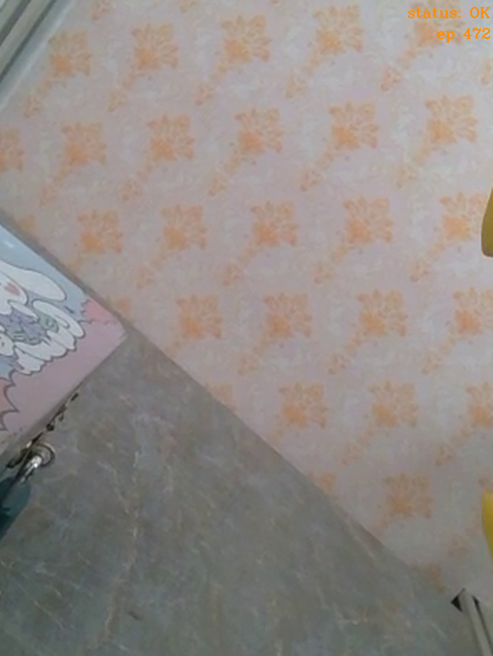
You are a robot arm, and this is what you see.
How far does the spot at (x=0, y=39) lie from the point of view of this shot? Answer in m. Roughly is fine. 0.71 m
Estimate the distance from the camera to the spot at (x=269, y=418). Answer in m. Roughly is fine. 0.68 m
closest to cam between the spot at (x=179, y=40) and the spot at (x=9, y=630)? The spot at (x=9, y=630)
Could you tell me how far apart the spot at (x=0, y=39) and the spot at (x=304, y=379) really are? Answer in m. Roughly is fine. 0.47 m
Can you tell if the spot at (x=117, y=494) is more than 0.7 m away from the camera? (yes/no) No
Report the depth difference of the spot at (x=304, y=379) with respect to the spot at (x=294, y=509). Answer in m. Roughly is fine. 0.19 m
